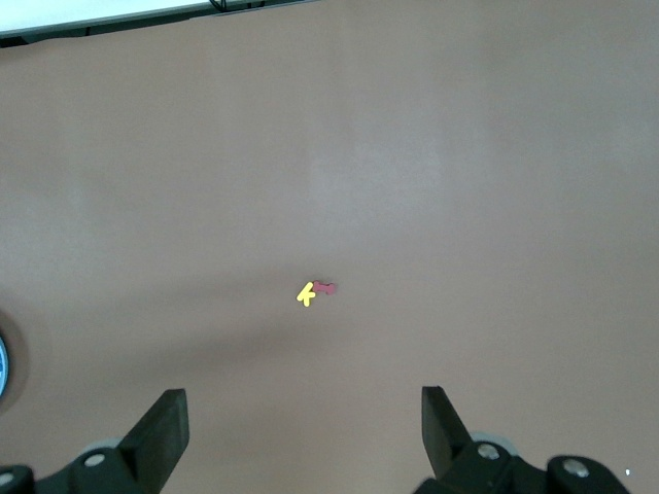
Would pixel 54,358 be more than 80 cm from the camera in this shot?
no
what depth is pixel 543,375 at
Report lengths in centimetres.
About 62.7 cm from the camera.
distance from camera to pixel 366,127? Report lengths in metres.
Estimated at 0.593 m.
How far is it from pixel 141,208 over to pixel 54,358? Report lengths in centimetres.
Straight line: 26.9 cm.
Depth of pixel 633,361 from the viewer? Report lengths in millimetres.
Approximately 630 mm.
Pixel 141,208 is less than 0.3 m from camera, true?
no
